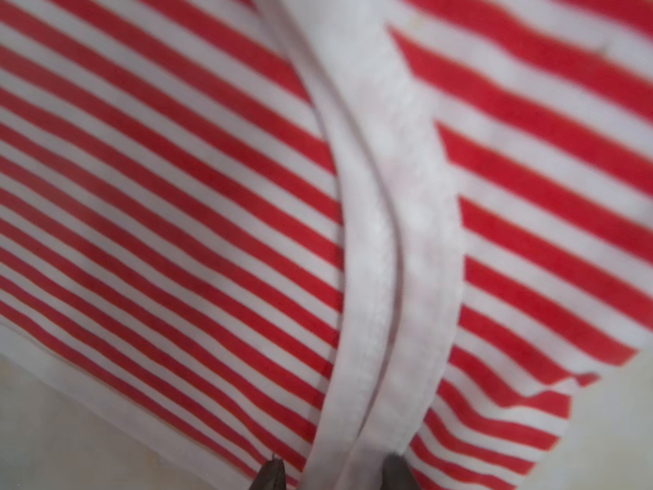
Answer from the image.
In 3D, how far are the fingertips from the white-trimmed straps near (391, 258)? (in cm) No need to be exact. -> 6
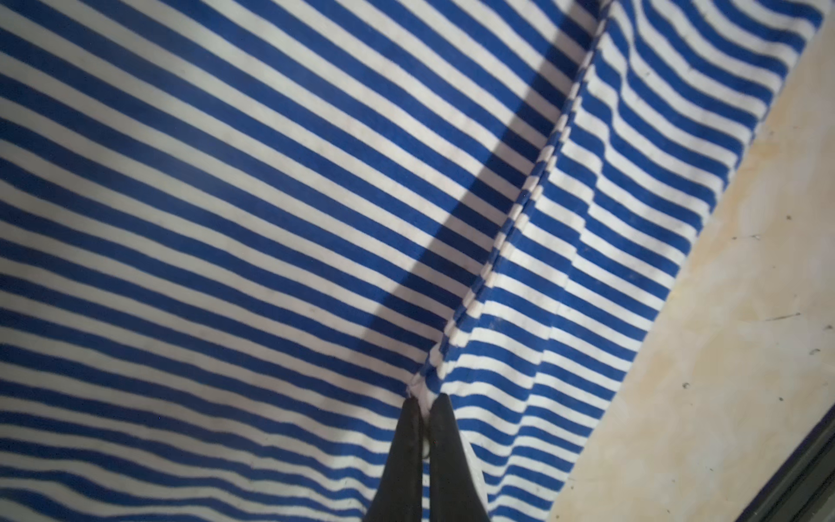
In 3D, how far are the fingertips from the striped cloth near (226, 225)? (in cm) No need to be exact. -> 8
